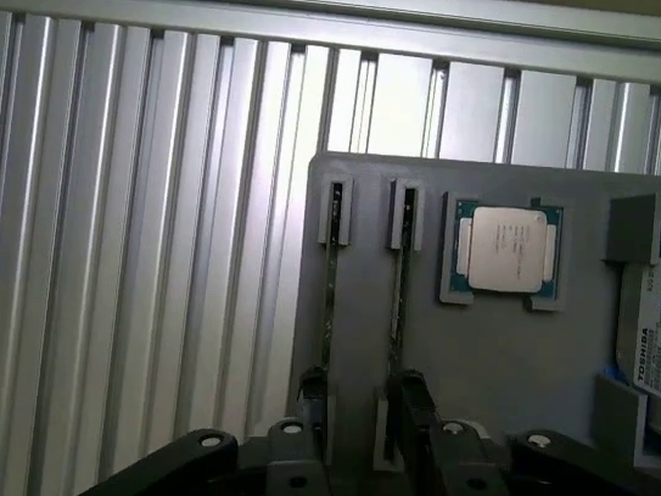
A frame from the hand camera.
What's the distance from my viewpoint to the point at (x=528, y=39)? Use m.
0.26
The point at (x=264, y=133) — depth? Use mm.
266
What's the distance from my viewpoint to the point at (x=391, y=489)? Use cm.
26
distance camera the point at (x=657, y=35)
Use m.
0.26
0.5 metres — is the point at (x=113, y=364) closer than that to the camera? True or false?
true
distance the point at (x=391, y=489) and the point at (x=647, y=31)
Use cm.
28
